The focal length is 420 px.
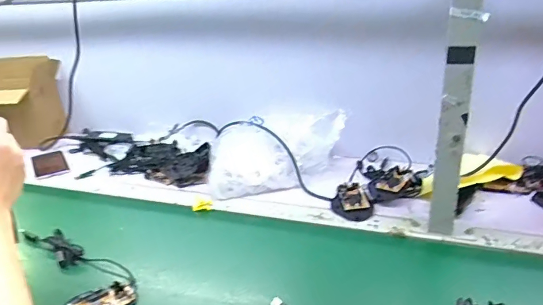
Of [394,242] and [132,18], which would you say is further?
[132,18]

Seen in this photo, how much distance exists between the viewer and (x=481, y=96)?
1.12m

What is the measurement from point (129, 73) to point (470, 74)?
0.82 metres

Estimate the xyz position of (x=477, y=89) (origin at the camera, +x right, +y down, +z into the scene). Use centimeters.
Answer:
(55.4, -16.8, 112.3)

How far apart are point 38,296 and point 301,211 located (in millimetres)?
426

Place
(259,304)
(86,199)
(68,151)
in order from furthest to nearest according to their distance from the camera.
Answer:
(68,151) → (86,199) → (259,304)

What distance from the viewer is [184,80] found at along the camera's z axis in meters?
1.05

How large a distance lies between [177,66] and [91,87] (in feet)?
0.91

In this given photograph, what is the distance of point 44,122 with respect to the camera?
108.9 cm

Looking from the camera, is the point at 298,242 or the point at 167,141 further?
the point at 167,141

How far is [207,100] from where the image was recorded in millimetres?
1049

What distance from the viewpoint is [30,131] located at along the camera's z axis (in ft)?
3.45

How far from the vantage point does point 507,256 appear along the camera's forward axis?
617mm

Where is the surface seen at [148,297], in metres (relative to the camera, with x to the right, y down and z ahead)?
(-0.171, 0.202, 0.584)

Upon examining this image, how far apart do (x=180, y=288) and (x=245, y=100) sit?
1.702 ft

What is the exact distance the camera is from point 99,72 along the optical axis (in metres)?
1.12

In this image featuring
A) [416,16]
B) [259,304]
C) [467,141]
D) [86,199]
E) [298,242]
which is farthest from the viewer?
[467,141]

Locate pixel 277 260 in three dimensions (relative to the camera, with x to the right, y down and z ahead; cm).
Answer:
(1.1, 18.9, 73.5)

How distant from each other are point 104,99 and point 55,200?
0.38m

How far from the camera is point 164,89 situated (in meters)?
1.06

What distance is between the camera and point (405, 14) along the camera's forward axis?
2.182ft

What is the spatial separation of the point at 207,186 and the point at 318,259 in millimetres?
260

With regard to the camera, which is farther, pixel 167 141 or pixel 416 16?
pixel 167 141
